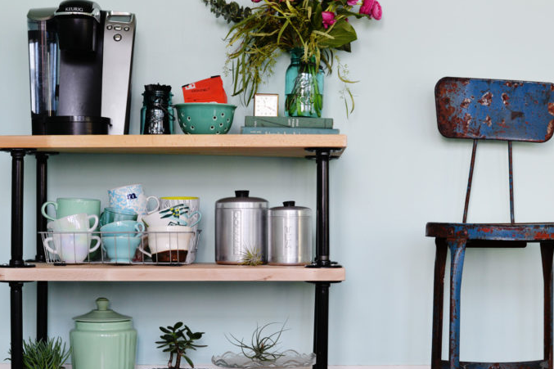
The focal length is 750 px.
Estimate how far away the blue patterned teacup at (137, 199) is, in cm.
204.3
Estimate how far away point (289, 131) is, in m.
2.000
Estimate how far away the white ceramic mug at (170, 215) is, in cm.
198.5
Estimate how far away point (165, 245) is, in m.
1.965
